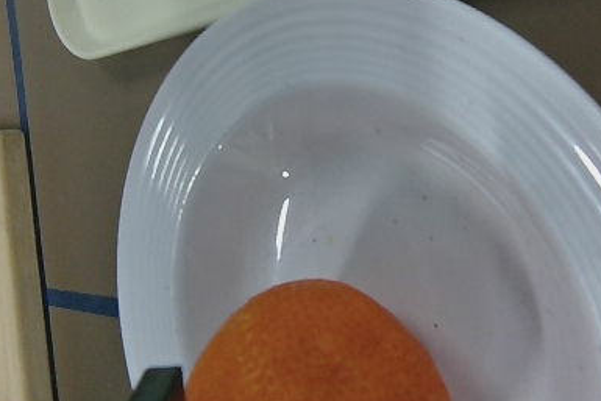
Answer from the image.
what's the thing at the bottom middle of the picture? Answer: it's an orange fruit, partly cut off by the bottom edge.
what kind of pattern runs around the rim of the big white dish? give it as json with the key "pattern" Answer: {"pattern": "concentric ridges"}
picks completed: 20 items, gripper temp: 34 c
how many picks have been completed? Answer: 20 items have been picked so far.
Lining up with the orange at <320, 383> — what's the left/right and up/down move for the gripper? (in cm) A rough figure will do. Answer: left 2 and down 1
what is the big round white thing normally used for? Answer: it's normally used for holding or serving food.
